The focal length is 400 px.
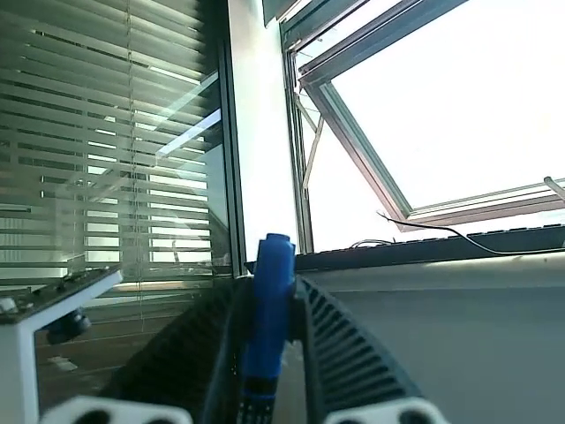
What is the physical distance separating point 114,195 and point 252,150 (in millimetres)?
263

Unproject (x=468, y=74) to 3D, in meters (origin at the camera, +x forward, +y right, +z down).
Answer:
(0.742, 0.327, -0.256)

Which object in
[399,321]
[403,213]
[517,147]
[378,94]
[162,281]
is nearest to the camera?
[399,321]

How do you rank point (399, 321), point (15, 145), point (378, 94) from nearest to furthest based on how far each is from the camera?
point (399, 321)
point (15, 145)
point (378, 94)

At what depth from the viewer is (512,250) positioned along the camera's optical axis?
0.370m

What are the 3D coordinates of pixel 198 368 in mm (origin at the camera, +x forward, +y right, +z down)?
(87, -20, 34)

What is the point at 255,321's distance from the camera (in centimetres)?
12.3

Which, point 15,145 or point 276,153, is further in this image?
point 276,153

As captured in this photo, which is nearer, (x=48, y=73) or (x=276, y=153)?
(x=48, y=73)

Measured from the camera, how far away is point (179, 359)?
0.292 ft

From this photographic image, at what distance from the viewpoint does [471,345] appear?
41.7 cm

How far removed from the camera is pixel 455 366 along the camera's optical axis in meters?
0.431

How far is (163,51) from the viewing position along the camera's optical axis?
72.9 centimetres

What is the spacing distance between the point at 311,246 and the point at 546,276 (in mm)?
527

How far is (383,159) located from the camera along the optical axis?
97.4 centimetres

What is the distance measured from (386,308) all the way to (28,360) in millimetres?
429

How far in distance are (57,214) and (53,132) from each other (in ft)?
0.407

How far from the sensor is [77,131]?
0.618 m

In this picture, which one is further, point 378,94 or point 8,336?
point 378,94

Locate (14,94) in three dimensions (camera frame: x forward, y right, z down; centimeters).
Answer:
(57.1, -39.9, -17.0)

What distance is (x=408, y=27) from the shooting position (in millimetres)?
736

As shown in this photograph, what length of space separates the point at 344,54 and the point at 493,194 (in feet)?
1.423

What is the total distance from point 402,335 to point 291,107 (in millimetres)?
555
